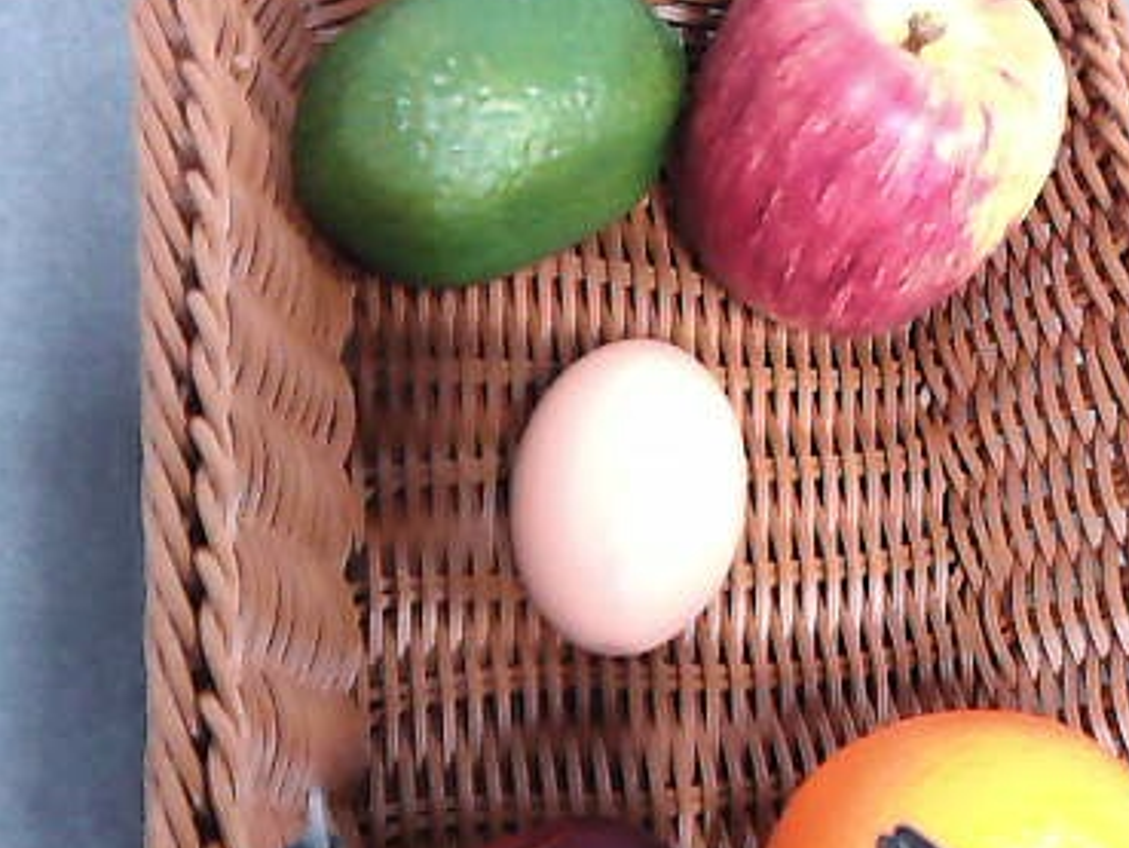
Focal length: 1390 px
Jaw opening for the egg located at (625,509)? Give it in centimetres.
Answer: approximately 4.2 centimetres
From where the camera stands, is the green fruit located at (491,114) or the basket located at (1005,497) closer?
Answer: the green fruit
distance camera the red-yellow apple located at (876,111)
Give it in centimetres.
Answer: approximately 24.6 centimetres
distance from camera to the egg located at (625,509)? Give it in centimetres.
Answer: approximately 24.1 centimetres
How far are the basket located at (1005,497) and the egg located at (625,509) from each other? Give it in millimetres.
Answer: approximately 96 millimetres
